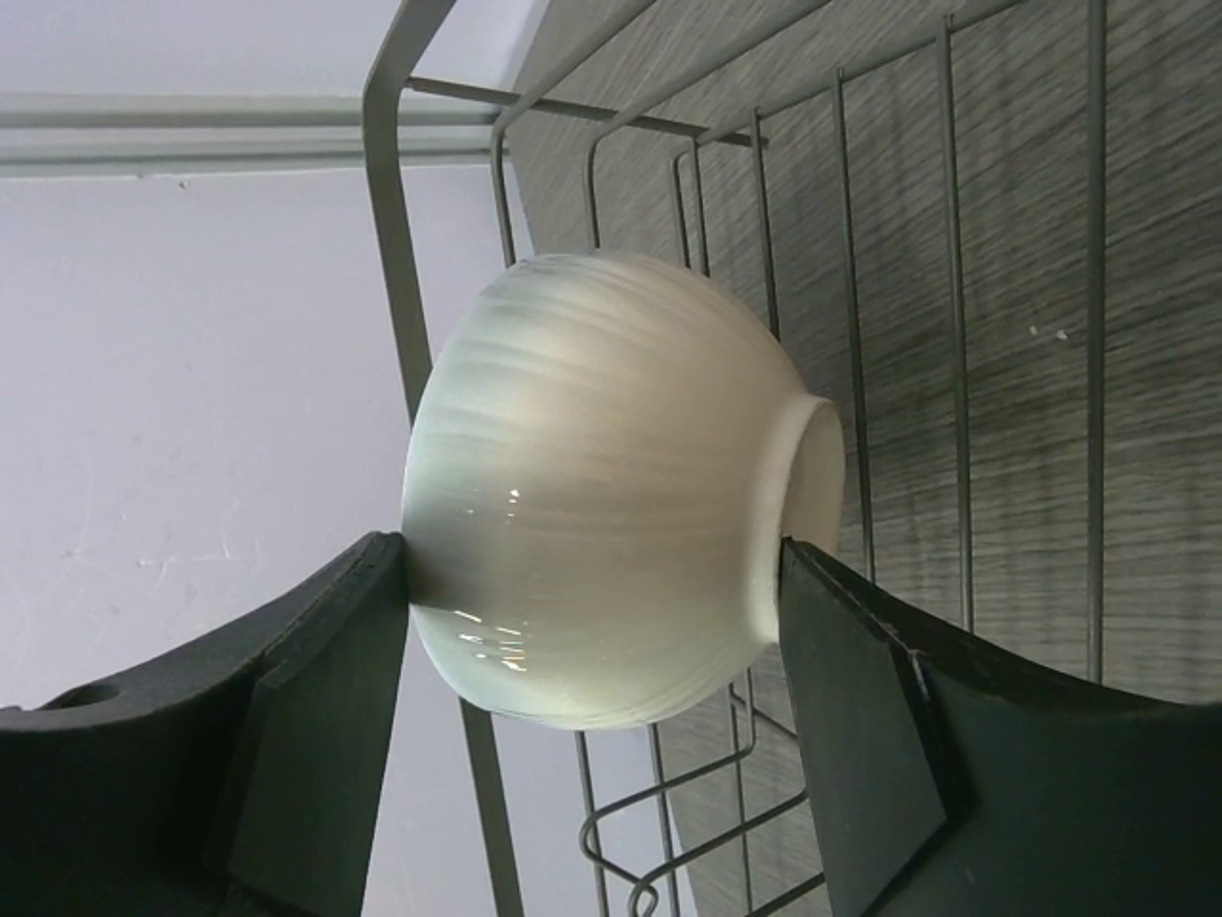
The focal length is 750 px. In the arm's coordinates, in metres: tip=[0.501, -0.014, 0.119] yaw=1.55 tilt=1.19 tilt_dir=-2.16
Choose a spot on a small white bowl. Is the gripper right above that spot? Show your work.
Small white bowl: pixel (621, 447)
Going straight down, the gripper lands at: (951, 475)
Offset right in the picture ≈ 0.018 m (measured in the arm's xy plane; from this camera angle, the point appears left of the landing spot)
Offset up in the picture ≈ 0.028 m
Picture right, in the arm's axes = (cos(yaw), sin(yaw)) = (cos(1.55), sin(1.55)) = (0.021, 1.000)
Picture up, in the arm's axes = (-sin(yaw), cos(yaw)) = (-1.000, 0.021)
Move = offset right × picture right + offset up × picture up = 0.018 × (0.021, 1.000) + 0.028 × (-1.000, 0.021) = (-0.028, 0.019) m
Target = tip + move = (0.501, -0.014) + (-0.028, 0.019) = (0.473, 0.005) m
Distance to move = √((-0.028)² + 0.019²) = 0.034 m
Lined up (within 0.02 m)? 0.034 ≥ 0.02, so no
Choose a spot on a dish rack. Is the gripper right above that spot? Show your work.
Dish rack: pixel (638, 119)
Going straight down, the gripper lands at: (951, 475)
Offset right in the picture ≈ -0.091 m
Offset up in the picture ≈ 0.087 m
Picture right, in the arm's axes = (cos(yaw), sin(yaw)) = (cos(1.55), sin(1.55)) = (0.021, 1.000)
Picture up, in the arm's axes = (-sin(yaw), cos(yaw)) = (-1.000, 0.021)
Move = offset right × picture right + offset up × picture up = -0.091 × (0.021, 1.000) + 0.087 × (-1.000, 0.021) = (-0.089, -0.089) m
Target = tip + move = (0.501, -0.014) + (-0.089, -0.089) = (0.412, -0.103) m
Distance to move = √((-0.089)² + (-0.089)²) = 0.126 m
Lined up (within 0.02 m)? 0.126 ≥ 0.02, so no
